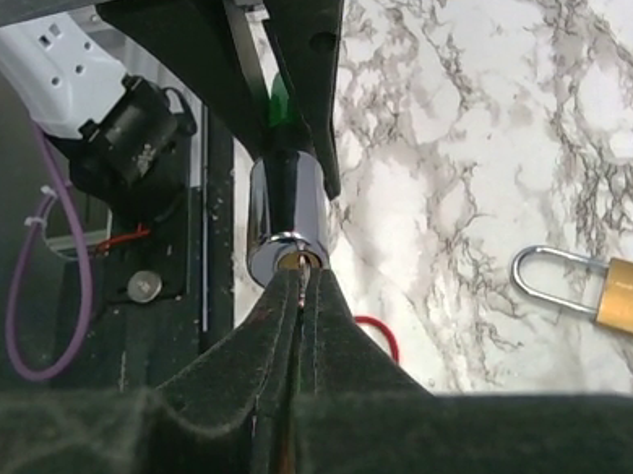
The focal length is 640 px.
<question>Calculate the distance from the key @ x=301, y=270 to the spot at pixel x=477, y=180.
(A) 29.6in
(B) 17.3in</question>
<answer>B</answer>
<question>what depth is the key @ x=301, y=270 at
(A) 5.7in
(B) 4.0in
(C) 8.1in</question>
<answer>A</answer>
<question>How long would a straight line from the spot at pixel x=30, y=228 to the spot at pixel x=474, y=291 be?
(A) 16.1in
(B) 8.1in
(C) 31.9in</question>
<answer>A</answer>
